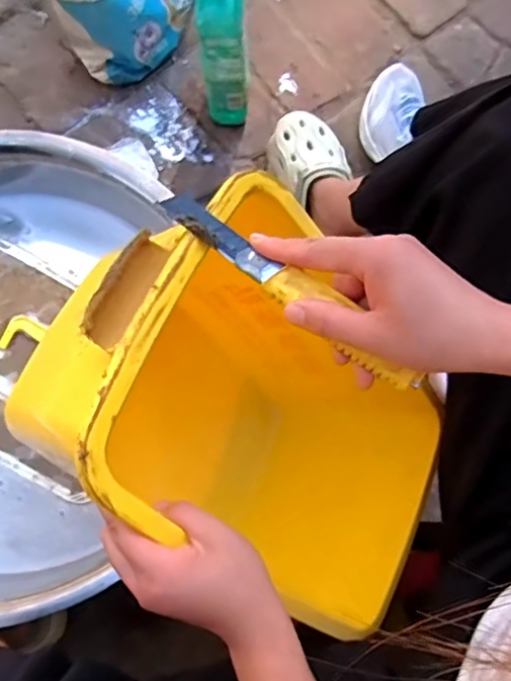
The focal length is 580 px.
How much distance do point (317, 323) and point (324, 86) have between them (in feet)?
2.492

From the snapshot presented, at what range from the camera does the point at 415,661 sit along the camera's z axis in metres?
0.433

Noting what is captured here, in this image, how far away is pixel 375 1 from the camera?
104.1cm

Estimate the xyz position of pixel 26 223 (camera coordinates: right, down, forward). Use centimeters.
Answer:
(-32.7, -16.6, 84.4)

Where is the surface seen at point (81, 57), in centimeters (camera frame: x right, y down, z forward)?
(-28.4, -45.9, 98.7)

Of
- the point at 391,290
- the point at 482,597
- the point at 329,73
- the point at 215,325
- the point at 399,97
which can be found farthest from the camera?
the point at 329,73

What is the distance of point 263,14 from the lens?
100.4cm

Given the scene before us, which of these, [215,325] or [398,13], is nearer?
[215,325]

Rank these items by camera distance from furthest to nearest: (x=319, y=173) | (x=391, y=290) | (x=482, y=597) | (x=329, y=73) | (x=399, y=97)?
(x=329, y=73)
(x=399, y=97)
(x=319, y=173)
(x=482, y=597)
(x=391, y=290)

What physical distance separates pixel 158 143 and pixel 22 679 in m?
0.779

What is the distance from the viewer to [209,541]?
0.362 meters

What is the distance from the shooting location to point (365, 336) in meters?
0.342

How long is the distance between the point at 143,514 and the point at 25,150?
60.3 cm

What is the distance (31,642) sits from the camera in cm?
69.1

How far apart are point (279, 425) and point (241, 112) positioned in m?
0.534

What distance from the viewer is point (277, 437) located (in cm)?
70.8

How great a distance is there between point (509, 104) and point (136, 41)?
0.657m

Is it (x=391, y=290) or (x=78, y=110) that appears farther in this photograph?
(x=78, y=110)

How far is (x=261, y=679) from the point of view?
35.9cm

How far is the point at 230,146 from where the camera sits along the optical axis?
3.150ft

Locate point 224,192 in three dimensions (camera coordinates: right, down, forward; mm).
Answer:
(-22, -100, 406)

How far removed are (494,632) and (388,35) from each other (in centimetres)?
96.0
